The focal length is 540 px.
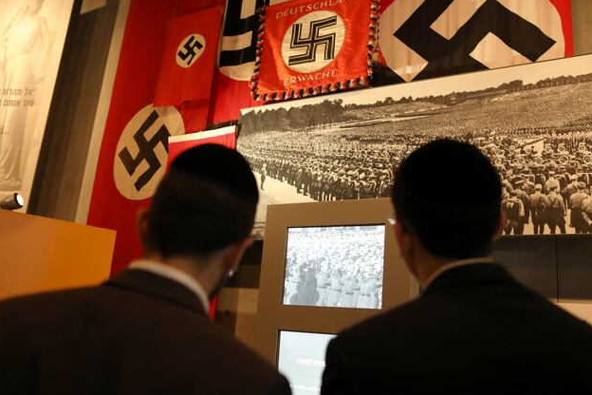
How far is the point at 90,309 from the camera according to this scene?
852 millimetres

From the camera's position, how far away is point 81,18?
6.28m

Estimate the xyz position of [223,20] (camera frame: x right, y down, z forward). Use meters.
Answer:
(-0.65, -1.59, 4.87)

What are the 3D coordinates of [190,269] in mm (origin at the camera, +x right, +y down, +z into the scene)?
(-194, 132, 981)

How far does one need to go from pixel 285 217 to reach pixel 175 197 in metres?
2.46

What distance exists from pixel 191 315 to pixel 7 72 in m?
5.45

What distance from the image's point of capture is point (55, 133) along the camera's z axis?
19.5ft

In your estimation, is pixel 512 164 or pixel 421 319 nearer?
pixel 421 319

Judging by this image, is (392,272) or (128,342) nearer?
(128,342)

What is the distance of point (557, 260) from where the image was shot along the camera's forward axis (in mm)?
3126

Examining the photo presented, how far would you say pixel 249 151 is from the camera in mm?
4200

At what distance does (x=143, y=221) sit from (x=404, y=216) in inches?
21.8

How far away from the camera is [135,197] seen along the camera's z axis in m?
4.85

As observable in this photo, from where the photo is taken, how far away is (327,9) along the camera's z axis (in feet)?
13.5

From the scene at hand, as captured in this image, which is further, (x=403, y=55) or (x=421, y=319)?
(x=403, y=55)

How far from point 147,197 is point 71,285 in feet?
6.34

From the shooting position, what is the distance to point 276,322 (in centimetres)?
330

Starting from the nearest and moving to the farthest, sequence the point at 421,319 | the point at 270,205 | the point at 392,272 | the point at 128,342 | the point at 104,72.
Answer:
1. the point at 128,342
2. the point at 421,319
3. the point at 392,272
4. the point at 270,205
5. the point at 104,72

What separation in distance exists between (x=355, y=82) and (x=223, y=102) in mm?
1328

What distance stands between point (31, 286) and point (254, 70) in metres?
2.49

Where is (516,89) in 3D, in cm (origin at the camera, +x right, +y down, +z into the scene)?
(128, -62, 317)

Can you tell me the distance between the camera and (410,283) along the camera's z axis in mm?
2856

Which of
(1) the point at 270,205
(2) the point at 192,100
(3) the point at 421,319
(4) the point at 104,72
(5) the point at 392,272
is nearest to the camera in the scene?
(3) the point at 421,319
